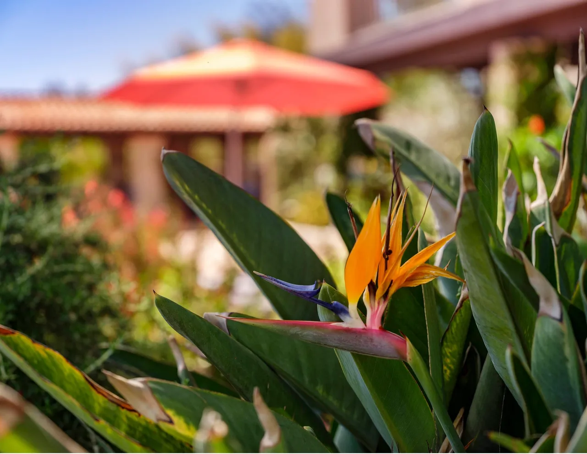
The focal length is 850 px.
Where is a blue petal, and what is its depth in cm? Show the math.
Position in the image: (308, 294)
Edges: (254, 271), (349, 313)
Span in the image = sqrt((349 - 254)^2 + (313 - 271)^2) = 104 px
True span: about 11.2 cm
Depth = focal length * true span / span in the image = 850 * 11.2 / 104 = 91.5 cm
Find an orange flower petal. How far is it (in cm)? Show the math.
Position in the image: (364, 255)
Edges: (349, 305), (379, 197)
Span in the image = sqrt((379 - 349)^2 + (305 - 197)^2) = 112 px
True span: about 11.7 cm
Depth = focal length * true span / span in the image = 850 * 11.7 / 112 = 88.8 cm
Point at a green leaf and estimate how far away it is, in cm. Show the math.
Position in the image: (484, 282)
Edges: (463, 160), (517, 400)
Span in the image = sqrt((517 - 463)^2 + (400 - 160)^2) = 246 px
True span: about 27.0 cm
Depth = focal length * true span / span in the image = 850 * 27.0 / 246 = 93.3 cm
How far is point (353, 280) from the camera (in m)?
0.903
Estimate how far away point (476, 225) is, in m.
0.869
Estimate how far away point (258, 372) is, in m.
1.118
